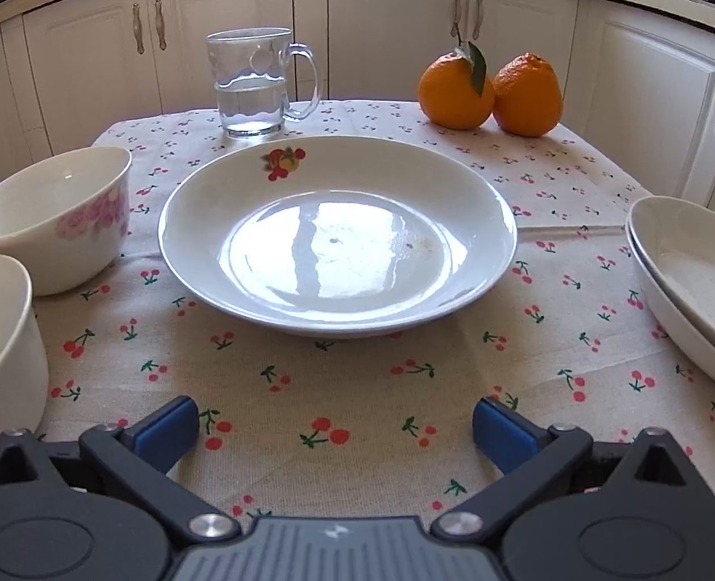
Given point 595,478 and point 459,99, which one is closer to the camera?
point 595,478

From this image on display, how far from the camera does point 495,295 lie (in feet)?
0.69

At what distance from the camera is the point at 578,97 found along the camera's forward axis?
1084mm

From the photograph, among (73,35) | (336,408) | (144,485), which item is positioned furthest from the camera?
(73,35)

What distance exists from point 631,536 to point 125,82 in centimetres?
123.2

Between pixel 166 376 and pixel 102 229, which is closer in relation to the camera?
pixel 166 376

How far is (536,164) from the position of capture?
0.36 m

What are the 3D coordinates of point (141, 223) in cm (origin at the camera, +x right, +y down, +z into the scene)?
(-14.1, -4.5, 25.0)

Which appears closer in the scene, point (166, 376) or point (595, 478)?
point (595, 478)

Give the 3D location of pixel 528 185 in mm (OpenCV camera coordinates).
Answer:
(138, -85, 316)

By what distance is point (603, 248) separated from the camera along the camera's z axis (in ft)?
0.83

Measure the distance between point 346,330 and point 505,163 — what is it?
27.4 centimetres

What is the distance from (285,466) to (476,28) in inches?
47.81

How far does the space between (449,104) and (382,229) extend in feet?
0.70

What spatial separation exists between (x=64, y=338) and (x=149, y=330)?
4.7 cm

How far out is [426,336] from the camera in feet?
0.61

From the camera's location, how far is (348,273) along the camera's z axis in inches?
8.51

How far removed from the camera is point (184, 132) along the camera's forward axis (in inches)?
14.97

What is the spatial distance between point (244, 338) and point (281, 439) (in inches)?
2.14

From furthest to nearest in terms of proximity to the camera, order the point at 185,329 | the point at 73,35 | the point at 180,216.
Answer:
the point at 73,35 → the point at 180,216 → the point at 185,329

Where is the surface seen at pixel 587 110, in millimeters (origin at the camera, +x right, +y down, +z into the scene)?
(699, -541, 1059)

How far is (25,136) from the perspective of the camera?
0.90 m

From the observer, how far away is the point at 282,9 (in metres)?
0.89
